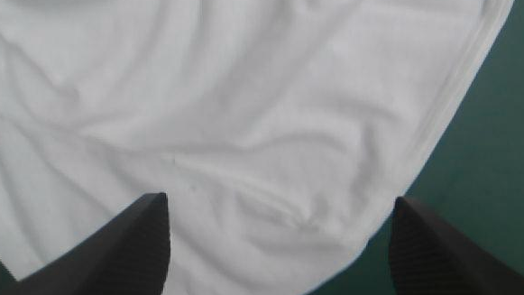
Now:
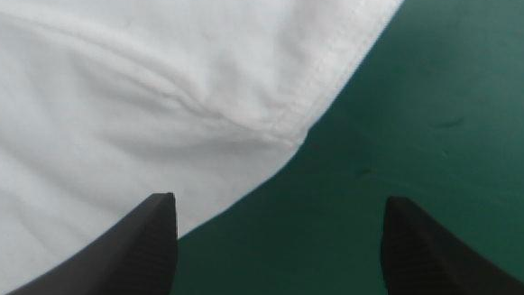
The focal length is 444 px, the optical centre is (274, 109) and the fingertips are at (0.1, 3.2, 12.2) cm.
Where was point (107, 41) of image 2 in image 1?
[257, 187]
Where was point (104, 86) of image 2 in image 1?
[251, 210]
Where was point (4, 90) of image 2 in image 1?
[196, 210]
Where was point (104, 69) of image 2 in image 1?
[252, 201]
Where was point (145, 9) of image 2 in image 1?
[279, 172]
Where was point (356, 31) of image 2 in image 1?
[394, 187]
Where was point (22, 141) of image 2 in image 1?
[199, 238]
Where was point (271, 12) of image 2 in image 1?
[346, 175]
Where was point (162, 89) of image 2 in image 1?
[284, 213]
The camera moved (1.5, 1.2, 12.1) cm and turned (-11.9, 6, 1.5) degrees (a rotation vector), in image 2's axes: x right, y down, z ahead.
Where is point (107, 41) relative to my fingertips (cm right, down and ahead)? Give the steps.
Match in image 1: (257, 187)
Lens distortion: small
Corrected for the turn = (257, 187) rotated by (11.9, -6, -1.5) degrees = (211, 95)
Parallax in x = 211 - 107 = 104 px
Pixels from centre = 211 - 274 = -63 px
Depth = (focal length * move right - pixels from centre * move ahead) / parallax = (444 * 1.5 - (-63) * 12.1) / 104 = (666 - (-762.3)) / 104 = 1428.3 / 104 = 13.7 cm
Right of the camera = (x - centre x) * depth / focal length = (107 - 274) * 13.7 / 444 = -5.2 cm
Down from the camera = (y - centre y) * depth / focal length = (41 - 109) * 13.7 / 444 = -2.1 cm
Offset = (right, down, depth) - fingertips = (-5.2, -2.1, 13.7) - (0.1, 3.2, 12.2) = (-5.3, -5.3, 1.5) cm
Between the fingers? no
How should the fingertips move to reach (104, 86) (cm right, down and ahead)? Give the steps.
Match in image 1: (251, 210)
Lens distortion: small
Corrected for the turn = (251, 210) rotated by (11.9, -6, -1.5) degrees = (206, 118)
Parallax in x = 206 - 104 = 102 px
Pixels from centre = 206 - 274 = -68 px
Depth = (focal length * move right - pixels from centre * move ahead) / parallax = (444 * 1.5 - (-68) * 12.1) / 102 = (666 - (-822.8)) / 102 = 1488.8 / 102 = 14.6 cm
Right of the camera = (x - centre x) * depth / focal length = (104 - 274) * 14.6 / 444 = -5.6 cm
Down from the camera = (y - centre y) * depth / focal length = (86 - 109) * 14.6 / 444 = -0.8 cm
Offset = (right, down, depth) - fingertips = (-5.6, -0.8, 14.6) - (0.1, 3.2, 12.2) = (-5.7, -4.0, 2.4) cm
Between the fingers? no
